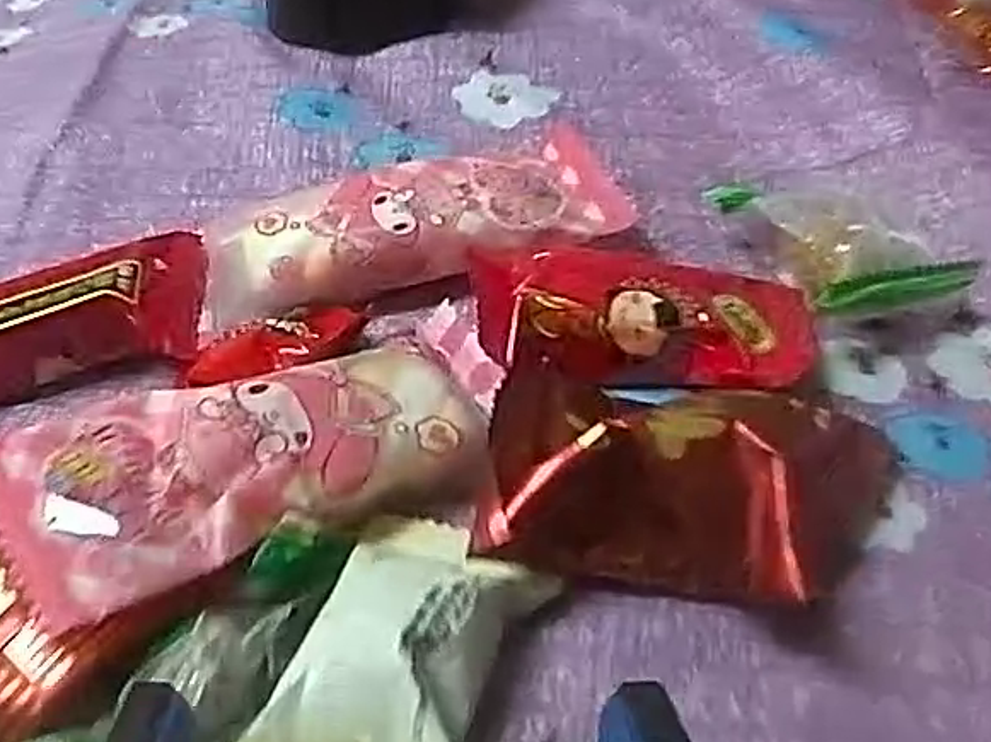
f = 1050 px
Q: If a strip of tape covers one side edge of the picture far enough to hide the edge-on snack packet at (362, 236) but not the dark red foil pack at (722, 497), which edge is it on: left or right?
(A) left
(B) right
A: A
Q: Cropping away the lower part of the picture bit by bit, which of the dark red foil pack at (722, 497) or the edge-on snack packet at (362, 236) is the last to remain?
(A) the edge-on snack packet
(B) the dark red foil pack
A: A
